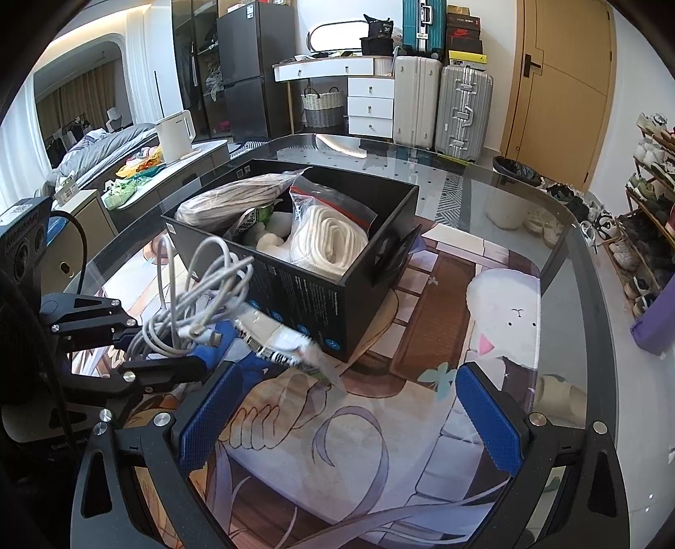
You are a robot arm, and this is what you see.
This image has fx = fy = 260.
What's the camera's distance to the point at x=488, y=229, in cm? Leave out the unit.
28.4
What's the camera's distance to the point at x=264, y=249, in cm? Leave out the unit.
18.4
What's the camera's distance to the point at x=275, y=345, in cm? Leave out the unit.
11.4
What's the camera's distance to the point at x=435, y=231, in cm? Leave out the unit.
26.1
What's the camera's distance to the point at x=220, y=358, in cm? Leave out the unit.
16.3
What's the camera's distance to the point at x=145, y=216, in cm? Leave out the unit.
32.6
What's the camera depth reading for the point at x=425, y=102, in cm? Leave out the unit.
130.5
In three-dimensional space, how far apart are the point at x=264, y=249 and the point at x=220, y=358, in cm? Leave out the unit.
8.6
